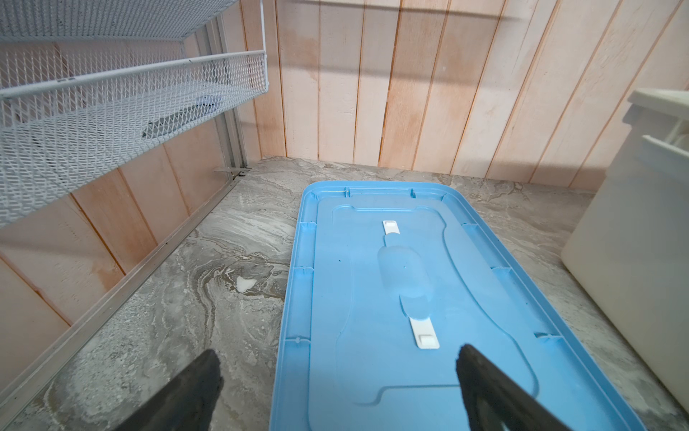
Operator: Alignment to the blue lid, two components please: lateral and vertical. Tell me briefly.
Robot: The move is 1.7 cm right and 9.2 cm down.
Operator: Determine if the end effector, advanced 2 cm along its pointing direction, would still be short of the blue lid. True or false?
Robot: True
